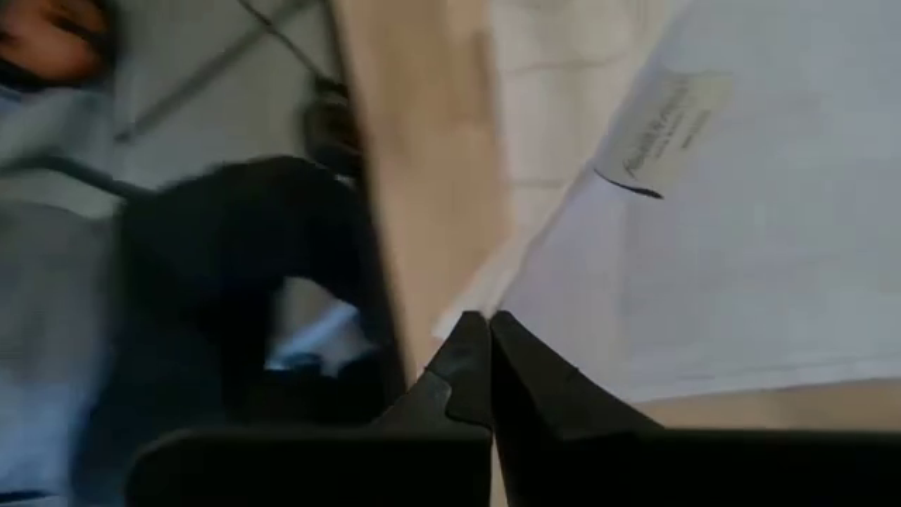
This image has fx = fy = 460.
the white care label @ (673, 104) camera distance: 10.1 inches.
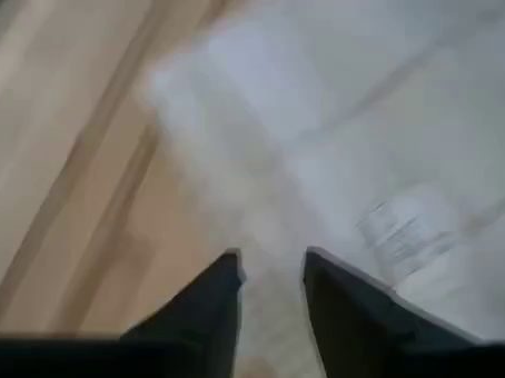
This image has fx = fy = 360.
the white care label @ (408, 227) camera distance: 7.4 inches.
